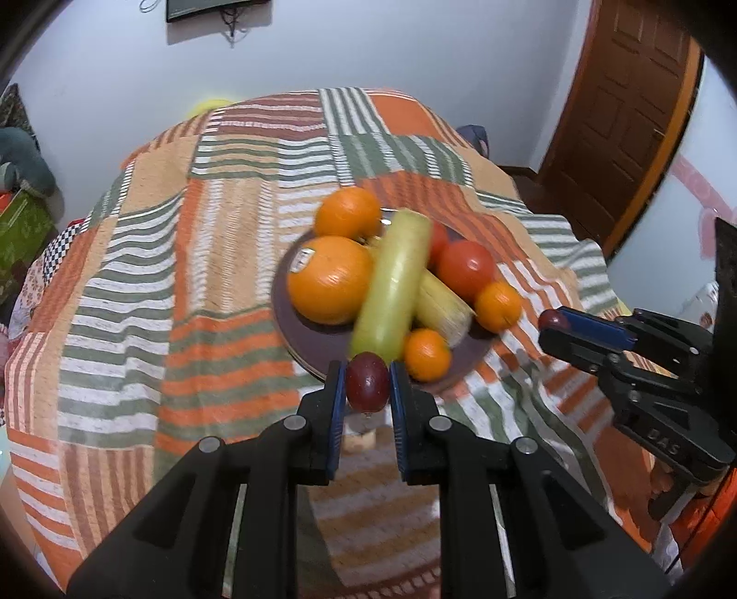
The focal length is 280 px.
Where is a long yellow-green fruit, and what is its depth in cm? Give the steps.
Location: (387, 310)
Opposite edges: (371, 281), (417, 296)
Size in pixels = sqrt((417 - 371)^2 + (296 - 281)^2) = 48 px
Actual size: about 3.1 cm
Depth = focal length * actual size / size in pixels = 280 * 3.1 / 48 = 18.1 cm
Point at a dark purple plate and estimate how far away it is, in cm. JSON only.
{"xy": [313, 344], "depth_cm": 20.1}
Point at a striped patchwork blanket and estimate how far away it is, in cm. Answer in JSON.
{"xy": [149, 348], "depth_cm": 18.4}
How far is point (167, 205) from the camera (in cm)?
26.8
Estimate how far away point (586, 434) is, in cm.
15.2
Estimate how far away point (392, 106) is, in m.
0.48
